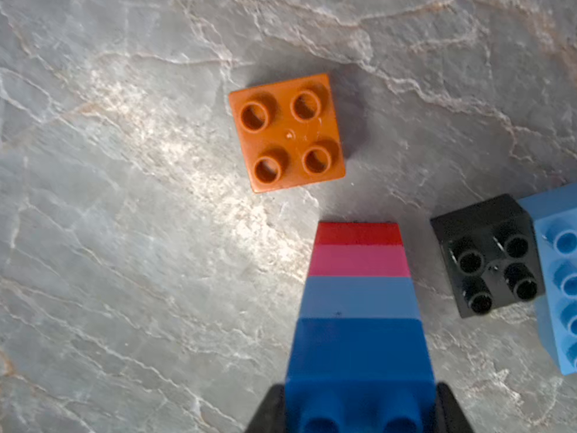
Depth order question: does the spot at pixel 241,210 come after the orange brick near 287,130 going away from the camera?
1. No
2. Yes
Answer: 2.
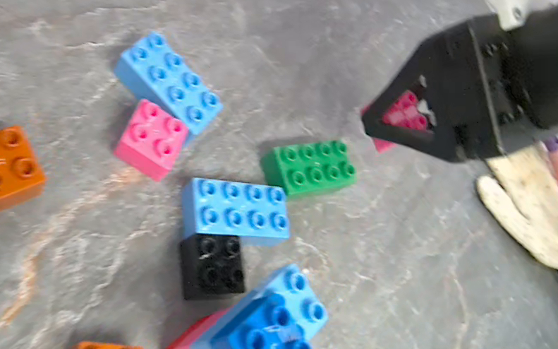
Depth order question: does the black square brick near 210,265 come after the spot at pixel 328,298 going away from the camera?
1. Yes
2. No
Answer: 2.
